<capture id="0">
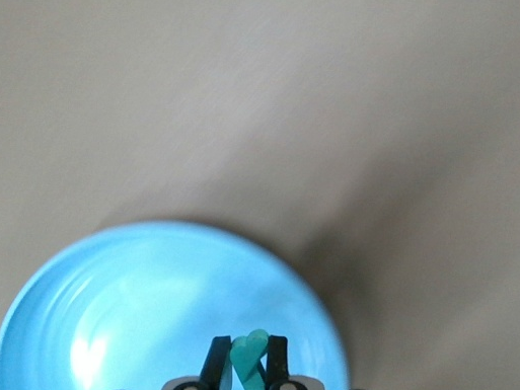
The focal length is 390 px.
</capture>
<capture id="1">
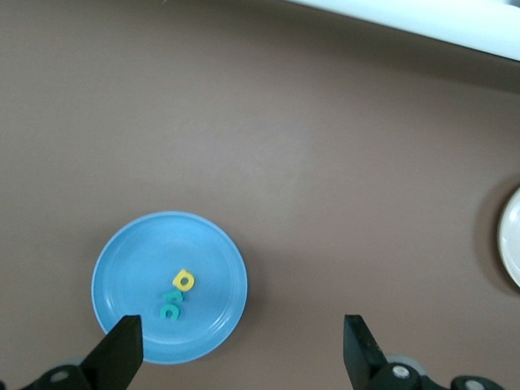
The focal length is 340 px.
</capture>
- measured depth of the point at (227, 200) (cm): 47.5
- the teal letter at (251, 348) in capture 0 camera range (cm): 15.1
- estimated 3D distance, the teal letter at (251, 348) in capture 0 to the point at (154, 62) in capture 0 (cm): 15.7
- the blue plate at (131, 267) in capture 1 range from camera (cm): 45.5
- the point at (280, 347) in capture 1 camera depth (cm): 48.2
